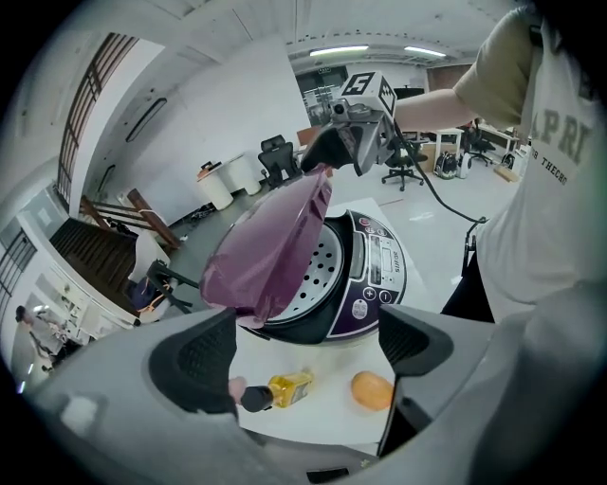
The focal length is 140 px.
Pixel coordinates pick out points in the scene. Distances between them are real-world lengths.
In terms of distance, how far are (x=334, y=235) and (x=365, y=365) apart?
0.947 feet

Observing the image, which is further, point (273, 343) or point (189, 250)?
point (189, 250)

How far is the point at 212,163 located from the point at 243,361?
319.5 cm

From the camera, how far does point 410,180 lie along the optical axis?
1.860 meters

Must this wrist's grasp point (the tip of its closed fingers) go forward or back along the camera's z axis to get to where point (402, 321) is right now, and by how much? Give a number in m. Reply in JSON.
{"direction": "back", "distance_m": 0.054}

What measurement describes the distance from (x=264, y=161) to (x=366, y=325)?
84.92 inches

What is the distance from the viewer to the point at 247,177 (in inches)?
92.10

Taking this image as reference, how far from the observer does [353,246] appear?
0.641 feet

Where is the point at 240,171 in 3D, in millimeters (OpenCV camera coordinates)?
(-1157, -1165, 2257)

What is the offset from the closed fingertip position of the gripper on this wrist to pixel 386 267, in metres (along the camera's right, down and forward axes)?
(0.098, -0.014, 0.062)

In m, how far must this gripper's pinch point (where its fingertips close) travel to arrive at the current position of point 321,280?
0.145

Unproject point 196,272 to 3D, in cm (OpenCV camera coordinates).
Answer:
(-135.9, 43.1, 149.9)

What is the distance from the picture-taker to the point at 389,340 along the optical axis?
0.064 metres

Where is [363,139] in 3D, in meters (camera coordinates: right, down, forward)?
(0.076, -0.131, 0.160)

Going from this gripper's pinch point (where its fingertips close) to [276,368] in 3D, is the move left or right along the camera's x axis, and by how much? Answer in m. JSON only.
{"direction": "left", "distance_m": 0.080}

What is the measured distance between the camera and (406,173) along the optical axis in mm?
1773

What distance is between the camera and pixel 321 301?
0.595 feet

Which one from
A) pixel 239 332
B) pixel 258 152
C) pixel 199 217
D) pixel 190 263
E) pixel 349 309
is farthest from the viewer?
pixel 199 217

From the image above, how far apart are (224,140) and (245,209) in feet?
4.617

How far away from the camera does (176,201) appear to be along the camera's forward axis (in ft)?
8.953

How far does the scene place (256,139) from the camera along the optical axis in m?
2.178

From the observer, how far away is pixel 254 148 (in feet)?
7.475

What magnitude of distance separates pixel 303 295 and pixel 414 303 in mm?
278

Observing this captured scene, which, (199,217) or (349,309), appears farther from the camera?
(199,217)

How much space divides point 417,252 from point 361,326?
4.555 feet

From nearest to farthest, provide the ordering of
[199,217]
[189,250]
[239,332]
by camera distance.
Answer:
[239,332] < [189,250] < [199,217]

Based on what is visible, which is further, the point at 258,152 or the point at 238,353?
the point at 258,152
